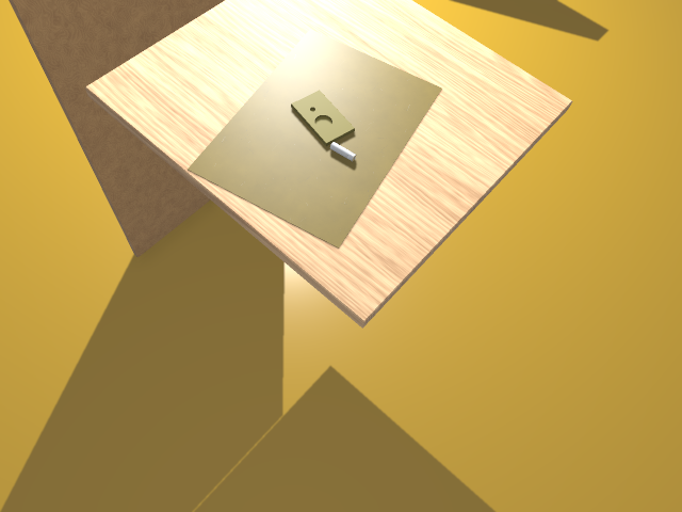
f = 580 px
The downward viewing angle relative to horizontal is 61 deg.
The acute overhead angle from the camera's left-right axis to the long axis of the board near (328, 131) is 53 deg.
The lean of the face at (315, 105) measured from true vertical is 87 deg.
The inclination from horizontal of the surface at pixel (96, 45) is 90 deg.
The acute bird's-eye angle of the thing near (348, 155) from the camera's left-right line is 33 deg.
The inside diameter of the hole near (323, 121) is 3cm.
